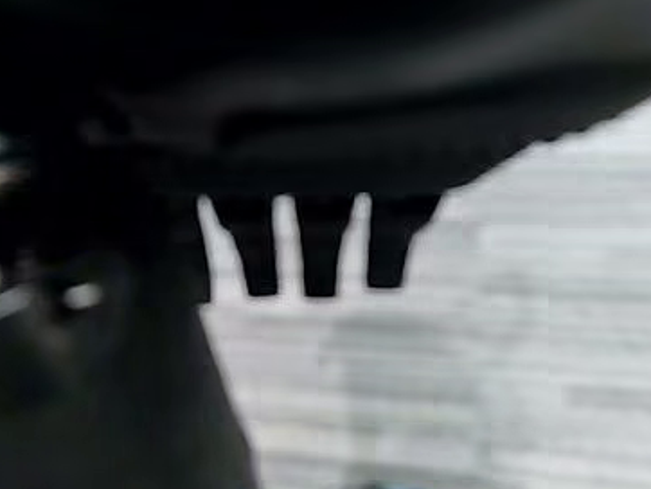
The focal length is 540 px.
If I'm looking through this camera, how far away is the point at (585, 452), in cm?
53.0 cm, roughly.
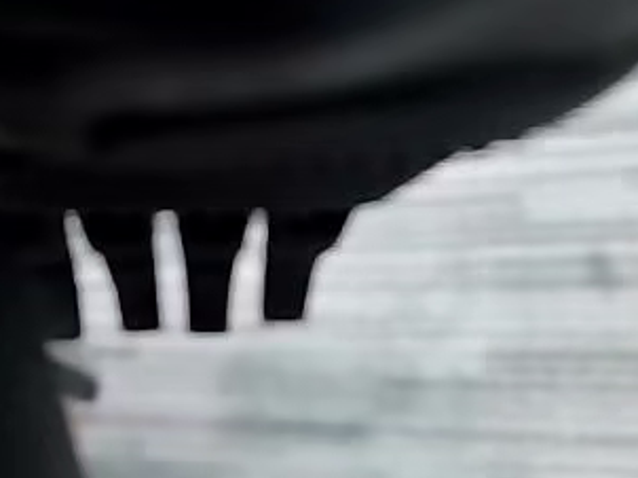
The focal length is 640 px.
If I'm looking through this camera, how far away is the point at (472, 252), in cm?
60.8 cm, roughly.
